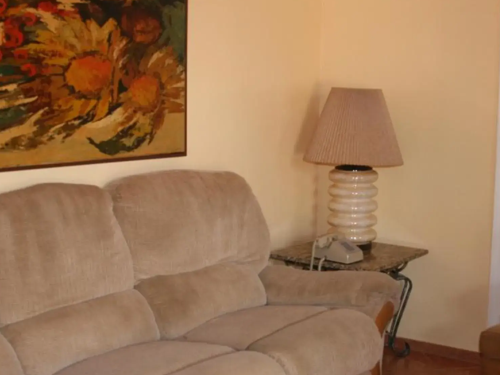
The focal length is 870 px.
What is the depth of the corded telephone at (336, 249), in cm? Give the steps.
Edge pixels: (309, 261), (363, 251)
Real size parallel to the image plane ≈ 27.0 cm
Size in the image = √((363 − 309)² + (261 − 251)²) = 55 px
Distance from the camera = focal length × real size ÷ size in the image = 870 × 27.0 ÷ 55 = 427.1 cm
